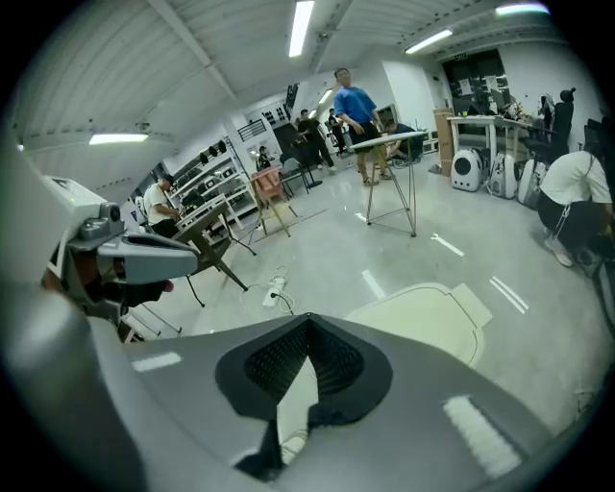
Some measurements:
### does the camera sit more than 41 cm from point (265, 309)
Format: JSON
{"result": true}

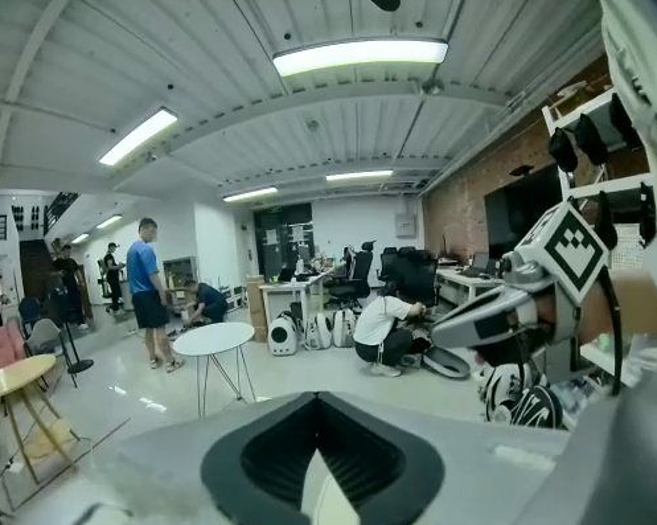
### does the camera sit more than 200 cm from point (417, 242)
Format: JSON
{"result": true}

